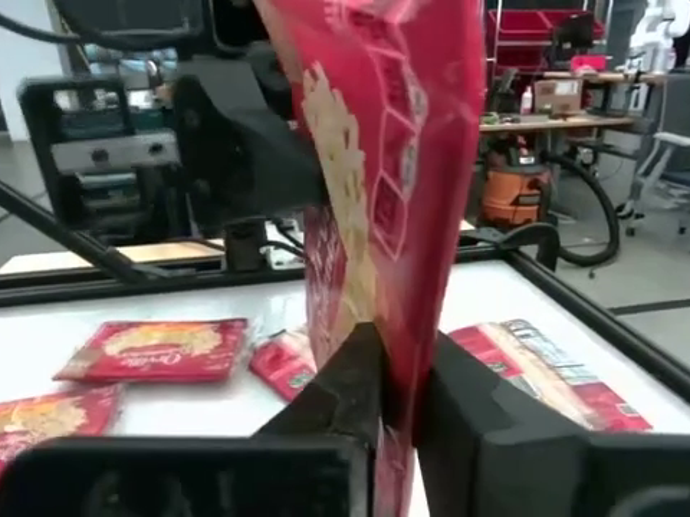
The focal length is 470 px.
i need the depth for the point at [420, 45]
(Unit: inches) Tell me briefly.
The depth is 2.7 inches.

Need to know how much deeper the point at [618, 213] is than the point at [143, 476]. (Unit: inches) Tell me briefly.
Depth difference is 123.1 inches.

what's the real distance the point at [666, 338] to the point at [420, 45]
(Unit: inches) Tell me briefly.
It comes to 92.1 inches.

